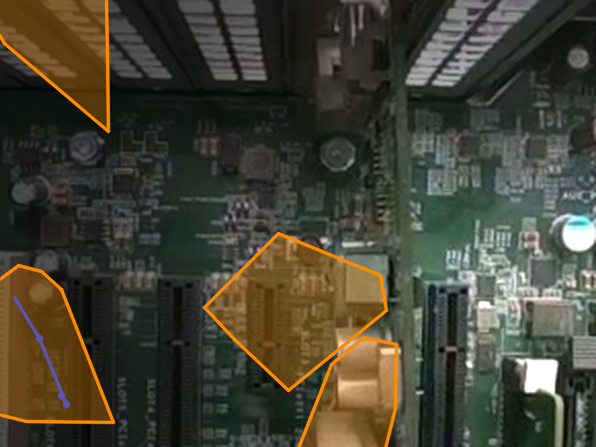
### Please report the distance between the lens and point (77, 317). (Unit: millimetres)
approximately 183 mm

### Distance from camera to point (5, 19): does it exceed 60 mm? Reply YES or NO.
YES

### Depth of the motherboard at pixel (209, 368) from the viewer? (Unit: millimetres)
approximately 187 mm

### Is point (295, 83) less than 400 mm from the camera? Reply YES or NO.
YES

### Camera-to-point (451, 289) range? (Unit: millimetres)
approximately 178 mm

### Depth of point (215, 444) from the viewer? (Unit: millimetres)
approximately 186 mm

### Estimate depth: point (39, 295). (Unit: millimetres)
approximately 179 mm

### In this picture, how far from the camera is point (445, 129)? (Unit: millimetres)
approximately 189 mm

